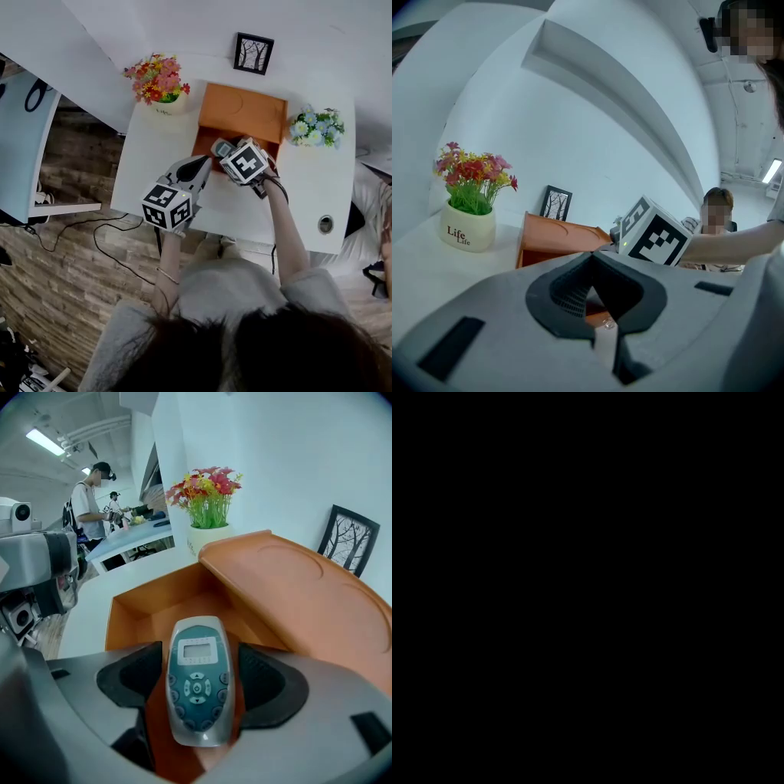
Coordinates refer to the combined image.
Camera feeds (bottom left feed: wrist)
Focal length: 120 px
> From where this photo was taken, how far away is the remote control seen at (x=197, y=660)? Measure in cm. Reply in plain English.
Around 7.8 centimetres.
> For this photo, is the spot at (x=176, y=582) or the spot at (x=248, y=531) closer to the camera? Reply in plain English.
The spot at (x=176, y=582) is the nearer one.
> Given 20 centimetres, is the spot at (x=224, y=559) nearer the camera than that? Return a boolean.
True
> Looking at this photo, what's the depth of the spot at (x=110, y=550)? Measure in cm. Reply in plain English.
About 69.2 centimetres.
> At what distance from the camera does the spot at (x=214, y=593) appear? Measure in cm. Reply in plain English.
Estimated at 18.2 centimetres.
> What's the camera's distance to the spot at (x=194, y=641)? Measure in cm. Reply in plain English.
Looks like 8.6 centimetres.
